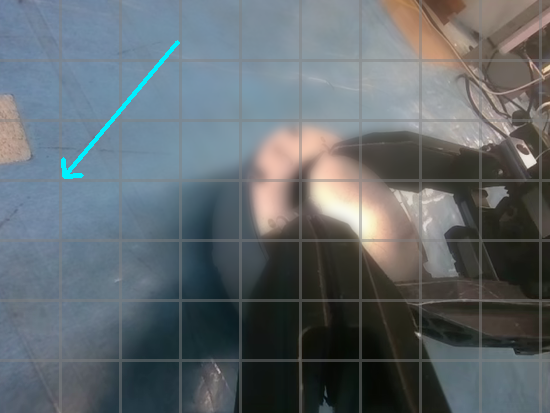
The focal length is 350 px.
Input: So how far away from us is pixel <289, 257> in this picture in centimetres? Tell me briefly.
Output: 7.6cm from the camera.
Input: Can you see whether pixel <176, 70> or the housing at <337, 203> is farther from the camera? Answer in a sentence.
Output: The more distant is pixel <176, 70>.
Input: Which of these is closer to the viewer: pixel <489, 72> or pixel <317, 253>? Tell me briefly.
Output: Pixel <317, 253>.
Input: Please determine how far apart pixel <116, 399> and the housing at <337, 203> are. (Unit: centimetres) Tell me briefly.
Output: 8.7cm
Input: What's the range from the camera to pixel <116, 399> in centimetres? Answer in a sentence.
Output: Its depth is about 8.7cm.
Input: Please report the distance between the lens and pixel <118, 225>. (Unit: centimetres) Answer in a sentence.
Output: It's roughly 10.9cm from the lens.
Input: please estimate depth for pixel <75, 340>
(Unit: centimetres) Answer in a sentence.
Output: I'd estimate 8.7cm.
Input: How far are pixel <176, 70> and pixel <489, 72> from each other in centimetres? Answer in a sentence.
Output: They're about 97.5cm apart.
